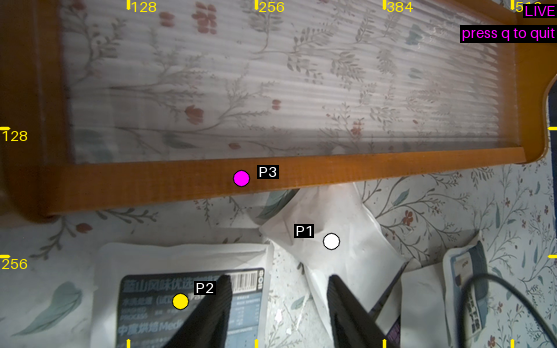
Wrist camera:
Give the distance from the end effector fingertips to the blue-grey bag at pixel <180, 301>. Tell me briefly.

Close to 7.0 cm.

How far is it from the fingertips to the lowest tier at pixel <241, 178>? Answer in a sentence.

The gap is 5.6 cm.

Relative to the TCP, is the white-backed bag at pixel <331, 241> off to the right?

Yep

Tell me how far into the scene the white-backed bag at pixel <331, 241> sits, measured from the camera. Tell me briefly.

Looks like 14.4 cm.

